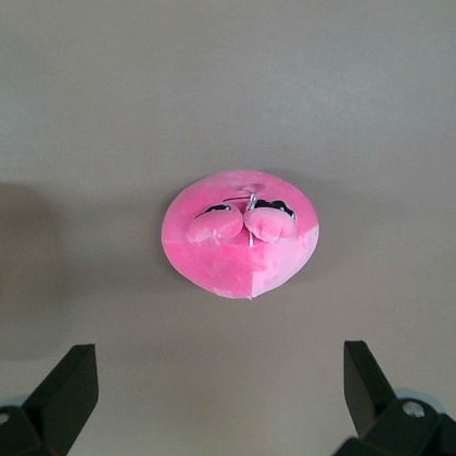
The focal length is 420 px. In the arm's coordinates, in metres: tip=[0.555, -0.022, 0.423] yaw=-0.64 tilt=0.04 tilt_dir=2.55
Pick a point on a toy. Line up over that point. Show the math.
Toy: at (240, 230)
Spot straight below the gripper: (245, 226)
Offset right in the image ~ -0.005 m
Offset up in the image ~ -0.005 m
Image right, in the arm's axes = (cos(yaw), sin(yaw)) = (cos(-0.64), sin(-0.64)) = (0.802, -0.597)
Image up, in the arm's axes = (-sin(yaw), cos(yaw)) = (0.597, 0.802)
Move = offset right * image right + offset up * image up = -0.005 * (0.802, -0.597) + (-0.005) * (0.597, 0.802) = (-0.007, -0.001) m
Target = tip + move = (0.555, -0.022) + (-0.007, -0.001) = (0.548, -0.023) m
Length of the move = sqrt((-0.007)**2 + (-0.001)**2) = 0.007 m
Lined up already (within 0.02 m)? 0.007 < 0.02, so yes
